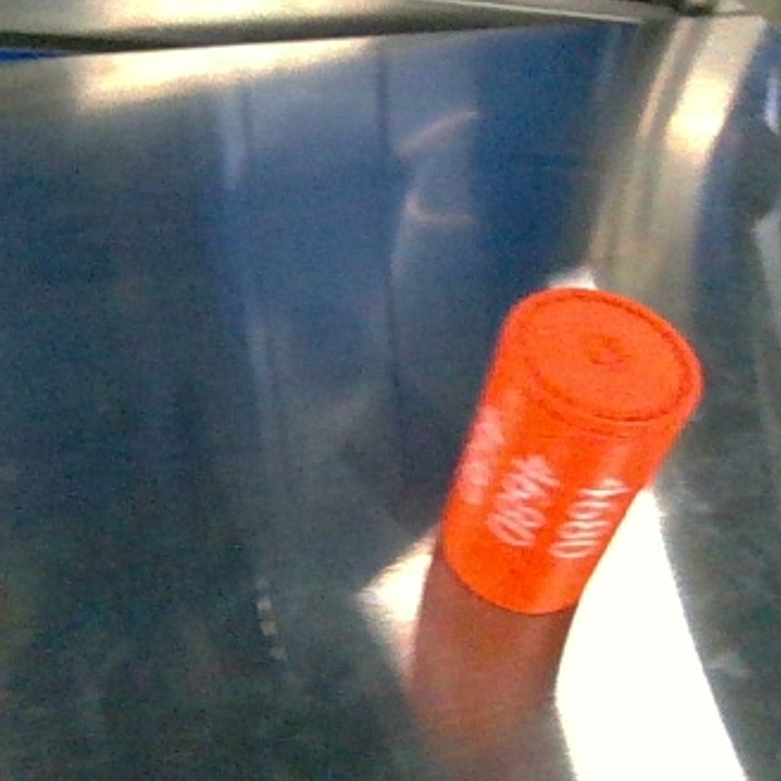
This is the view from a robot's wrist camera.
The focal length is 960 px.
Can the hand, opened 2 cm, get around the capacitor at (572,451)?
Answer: No.
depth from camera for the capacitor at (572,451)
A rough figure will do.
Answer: 22 cm.
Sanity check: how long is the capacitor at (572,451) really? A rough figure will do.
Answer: 9 cm.
